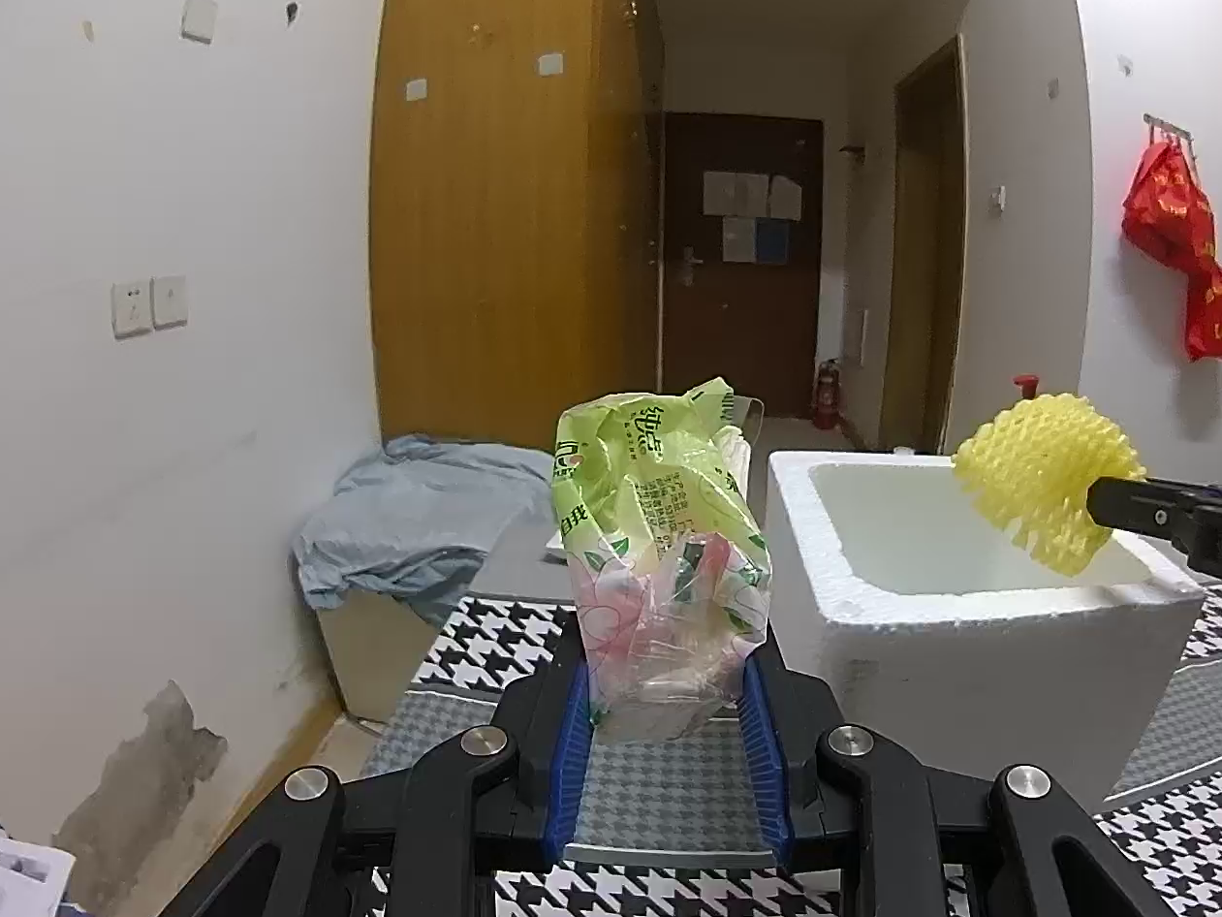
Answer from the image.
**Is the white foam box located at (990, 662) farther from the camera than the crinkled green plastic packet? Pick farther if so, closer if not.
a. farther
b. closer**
a

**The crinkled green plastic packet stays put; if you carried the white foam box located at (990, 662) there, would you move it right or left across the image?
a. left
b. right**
a

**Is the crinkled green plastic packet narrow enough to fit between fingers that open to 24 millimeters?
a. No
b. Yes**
a

